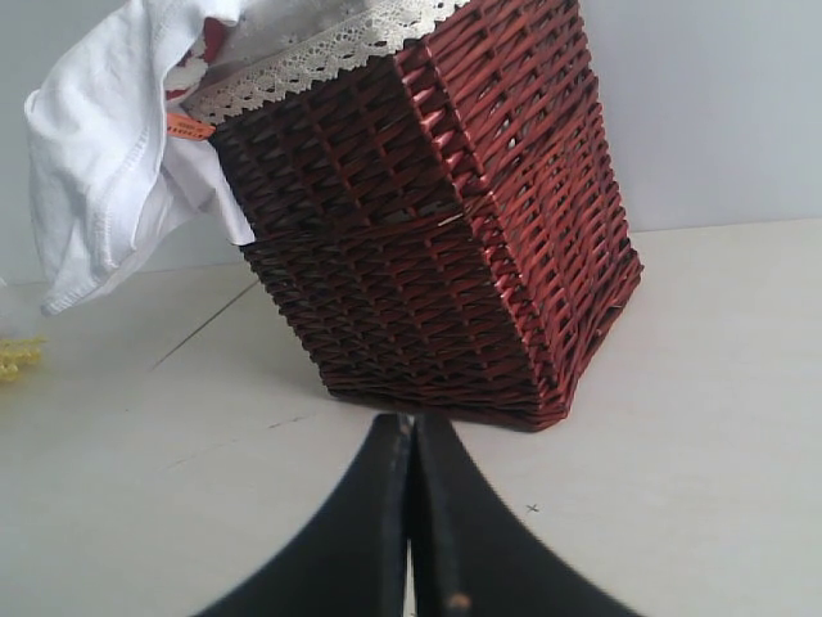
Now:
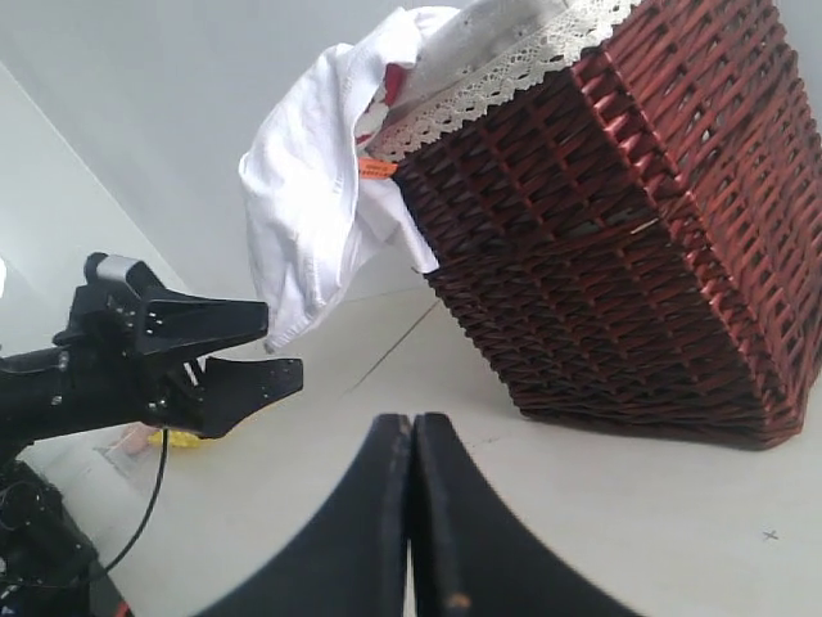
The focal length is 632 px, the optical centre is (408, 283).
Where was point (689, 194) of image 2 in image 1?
[491, 194]
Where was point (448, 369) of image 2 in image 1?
[262, 346]
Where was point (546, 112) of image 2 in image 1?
[368, 96]
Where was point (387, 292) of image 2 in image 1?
[206, 262]
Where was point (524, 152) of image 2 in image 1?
[345, 133]
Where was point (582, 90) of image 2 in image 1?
[403, 80]
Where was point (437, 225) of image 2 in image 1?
[256, 197]
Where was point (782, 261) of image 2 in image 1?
[566, 264]
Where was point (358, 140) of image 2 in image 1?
[171, 94]
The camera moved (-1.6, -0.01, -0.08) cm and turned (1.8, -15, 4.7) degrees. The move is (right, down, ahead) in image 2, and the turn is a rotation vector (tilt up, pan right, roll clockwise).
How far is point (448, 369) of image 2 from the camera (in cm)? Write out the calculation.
In image 1: (262, 346)
Lens distortion: small
With the camera's turn undone = (262, 346) rotated by (-1.8, 15, -4.7) degrees = (436, 369)
Shift in x = 436 - 448 = -12 px
Pixels from centre = 436 - 408 = 28 px
Depth = (focal length * move right - pixels from centre * move ahead) / shift = (632 * (-1.6) - 28 * (-0.08)) / (-12) = (-1011.2 - (-2.24)) / (-12) = -1008.96 / (-12) = 84.1 cm
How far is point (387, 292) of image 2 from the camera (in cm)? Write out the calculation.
In image 1: (206, 262)
Lens distortion: small
With the camera's turn undone = (206, 262) rotated by (-1.8, 15, -4.7) degrees = (378, 292)
Shift in x = 378 - 387 = -9 px, too small to triangulate
Estimated depth ~ 131.8 cm
